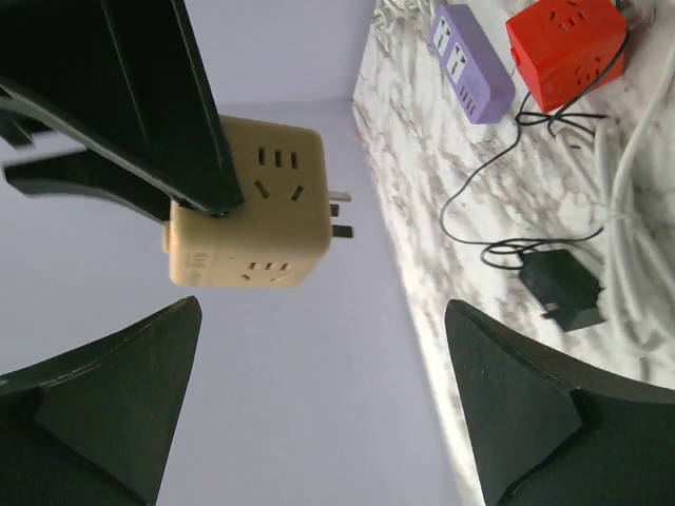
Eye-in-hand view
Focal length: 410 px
Query: With a barrier placed midway between the purple power strip and the white plug near column 272, row 239, which side of it in the image, left or right, would the arm reach to grab the white plug near column 272, row 239?
Result: left
Query: If a visual-servo error is the black adapter plug near column 559, row 281's pixel position minus the white plug near column 272, row 239's, does the x part of that error point right or left?
Result: right
Query: Does dragging the red cube socket leftward take it away from the middle of the image?
Result: no
Query: Sliding a ruler held flat across the picture from its bottom edge upward, which of the white plug near column 272, row 239 or the purple power strip does the ruler reach first?
Result: the white plug
Query: If a function returns true when its first argument is nearer the camera, does `check(the red cube socket, the purple power strip)` return true?
Result: yes
Query: Ranking the objects by how close they appear to the image's bottom edge, closest first, does the red cube socket rank above the black adapter plug near column 559, row 281?
Result: no
